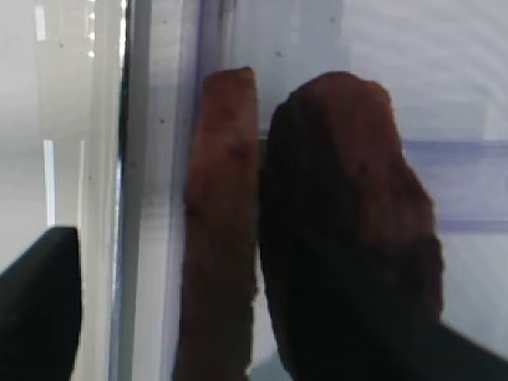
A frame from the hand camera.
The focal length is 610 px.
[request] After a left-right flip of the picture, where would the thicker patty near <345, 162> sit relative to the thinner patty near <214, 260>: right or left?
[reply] left
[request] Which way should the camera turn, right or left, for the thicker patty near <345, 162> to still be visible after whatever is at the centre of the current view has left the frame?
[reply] right
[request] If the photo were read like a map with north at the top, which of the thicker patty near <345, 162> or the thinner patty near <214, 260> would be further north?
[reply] the thicker patty
